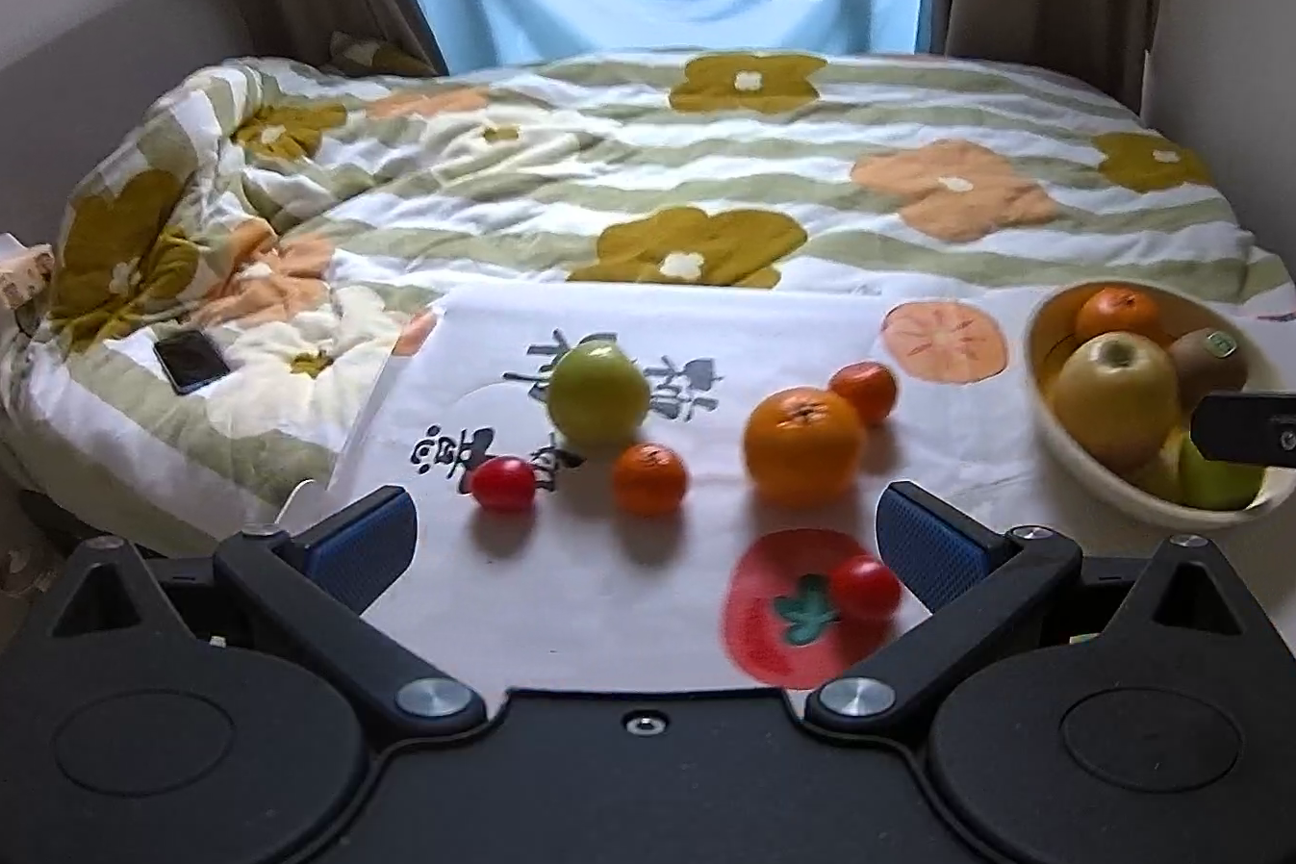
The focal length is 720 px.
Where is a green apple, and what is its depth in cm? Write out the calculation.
Position in the image: (597, 393)
Edge pixels: (561, 431), (633, 364)
Size in pixels = √((633 − 561)² + (431 − 364)²) = 98 px
Actual size ≈ 5.1 cm
Depth = focal length × actual size ÷ size in pixels = 720 × 5.1 ÷ 98 = 37.5 cm
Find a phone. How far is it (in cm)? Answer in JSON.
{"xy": [190, 358], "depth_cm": 78.5}
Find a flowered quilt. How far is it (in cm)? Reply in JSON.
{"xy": [292, 211], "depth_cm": 103.0}
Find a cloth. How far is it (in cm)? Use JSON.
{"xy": [1003, 2], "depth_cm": 129.3}
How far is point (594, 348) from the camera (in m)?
0.38
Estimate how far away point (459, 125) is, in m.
1.16
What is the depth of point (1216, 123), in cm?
100.2
